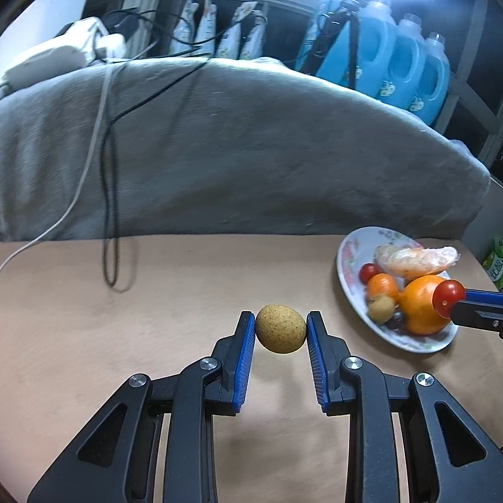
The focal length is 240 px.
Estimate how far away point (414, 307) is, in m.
0.204
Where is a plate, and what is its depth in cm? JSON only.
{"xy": [349, 252], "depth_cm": 26.5}
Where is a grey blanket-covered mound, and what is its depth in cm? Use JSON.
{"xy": [247, 155], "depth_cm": 20.8}
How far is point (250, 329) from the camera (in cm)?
10.7
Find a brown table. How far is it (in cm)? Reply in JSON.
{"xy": [131, 310], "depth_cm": 17.4}
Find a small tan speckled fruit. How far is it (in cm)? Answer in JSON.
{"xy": [281, 328], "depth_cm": 11.0}
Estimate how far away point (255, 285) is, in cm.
23.2
